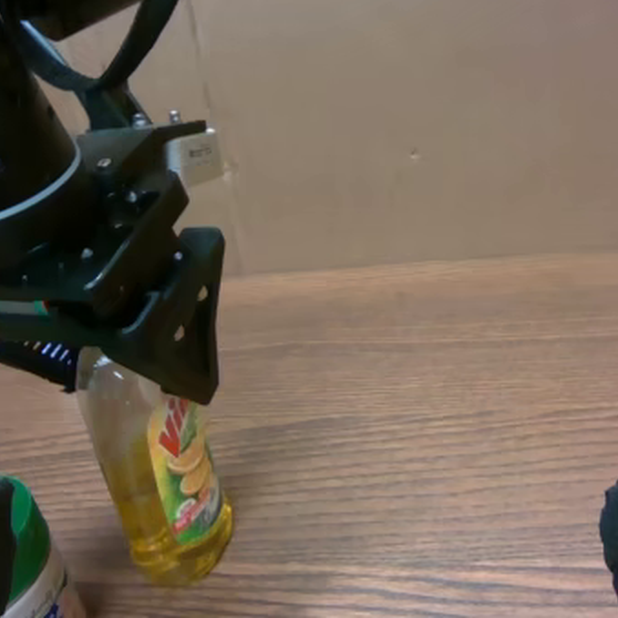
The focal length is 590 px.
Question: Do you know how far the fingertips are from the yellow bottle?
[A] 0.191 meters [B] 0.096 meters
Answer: [A]

